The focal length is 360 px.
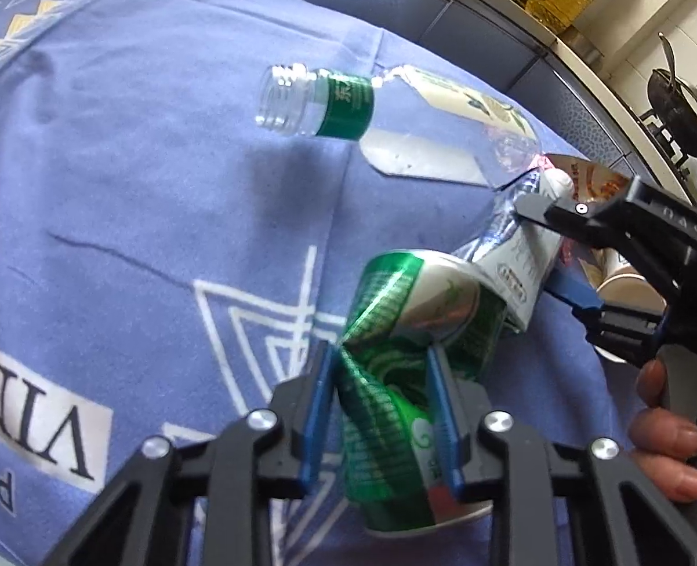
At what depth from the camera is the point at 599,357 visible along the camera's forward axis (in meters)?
0.241

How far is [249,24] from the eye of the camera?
24.4cm

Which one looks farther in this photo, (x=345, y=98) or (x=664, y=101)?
(x=664, y=101)

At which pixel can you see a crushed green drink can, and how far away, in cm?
(409, 299), 11.8 cm

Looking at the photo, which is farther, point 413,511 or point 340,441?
point 340,441

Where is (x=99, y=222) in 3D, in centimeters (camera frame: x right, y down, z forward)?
(-11.2, -2.6, 13.0)

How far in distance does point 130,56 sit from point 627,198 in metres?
0.296

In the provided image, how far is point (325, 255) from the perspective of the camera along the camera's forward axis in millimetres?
173

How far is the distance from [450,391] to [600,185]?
0.294 meters

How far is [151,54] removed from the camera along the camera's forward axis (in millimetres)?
182

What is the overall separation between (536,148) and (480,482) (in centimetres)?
23.9

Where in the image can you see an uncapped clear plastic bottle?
[327, 102]

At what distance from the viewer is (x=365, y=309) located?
0.397 feet

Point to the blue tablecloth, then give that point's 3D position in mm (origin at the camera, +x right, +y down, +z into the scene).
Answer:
(113,165), at (-118, -56, 142)

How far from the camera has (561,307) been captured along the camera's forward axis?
244 millimetres

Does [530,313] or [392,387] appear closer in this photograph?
[392,387]

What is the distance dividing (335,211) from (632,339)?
7.89 inches

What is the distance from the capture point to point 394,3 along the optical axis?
1.780 feet

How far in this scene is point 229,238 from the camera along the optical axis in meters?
0.155

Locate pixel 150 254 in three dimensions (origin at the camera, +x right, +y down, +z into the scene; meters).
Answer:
(-0.086, -0.012, 0.137)
